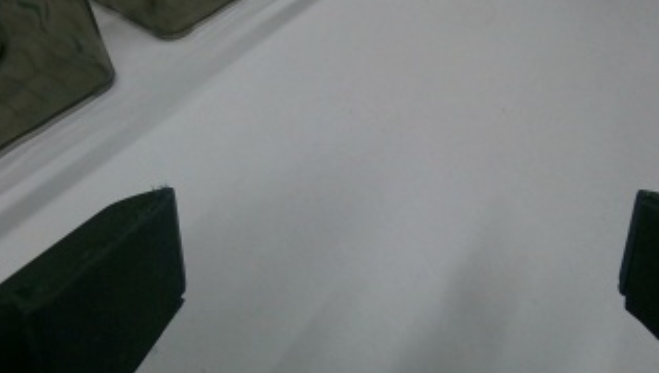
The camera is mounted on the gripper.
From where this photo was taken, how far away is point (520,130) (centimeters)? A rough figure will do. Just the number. 19
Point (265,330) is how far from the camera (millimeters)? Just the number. 140
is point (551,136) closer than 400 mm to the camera Yes
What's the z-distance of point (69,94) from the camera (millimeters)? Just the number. 183
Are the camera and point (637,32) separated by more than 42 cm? No
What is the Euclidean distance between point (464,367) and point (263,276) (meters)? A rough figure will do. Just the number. 0.07
